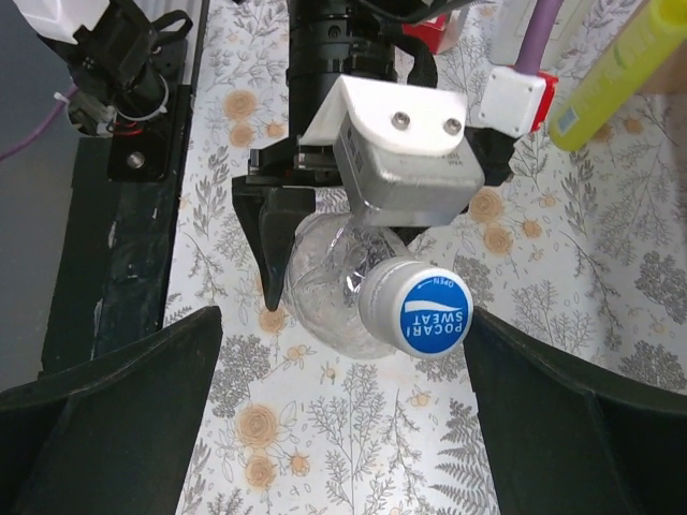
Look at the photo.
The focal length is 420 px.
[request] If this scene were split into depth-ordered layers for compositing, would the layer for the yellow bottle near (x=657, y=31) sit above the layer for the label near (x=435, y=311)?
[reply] no
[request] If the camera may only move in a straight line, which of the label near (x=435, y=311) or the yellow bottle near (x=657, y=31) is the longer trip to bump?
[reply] the yellow bottle
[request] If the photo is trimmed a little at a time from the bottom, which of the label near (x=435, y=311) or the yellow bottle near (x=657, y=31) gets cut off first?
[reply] the label
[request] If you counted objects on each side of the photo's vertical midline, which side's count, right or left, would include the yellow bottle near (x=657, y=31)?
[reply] right
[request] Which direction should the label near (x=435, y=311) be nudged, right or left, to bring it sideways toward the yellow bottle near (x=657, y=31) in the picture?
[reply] right
